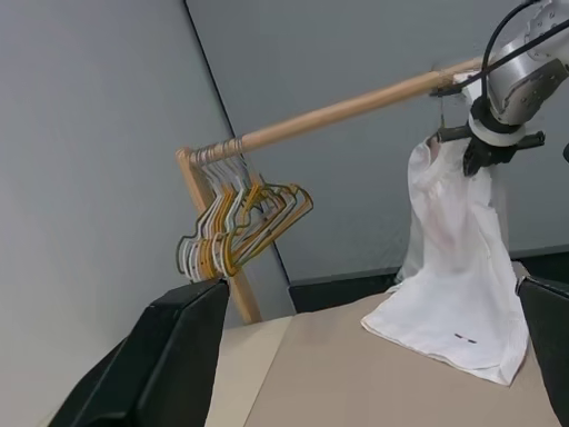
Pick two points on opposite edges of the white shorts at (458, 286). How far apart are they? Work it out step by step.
True size ≈ 24.6 cm
Endpoints: (437, 360), (493, 170)
Apparent size = √((493 − 437)² + (360 − 170)²) = 198 px
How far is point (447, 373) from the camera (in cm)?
49.3
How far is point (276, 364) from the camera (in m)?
0.637
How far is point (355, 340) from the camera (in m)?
0.626
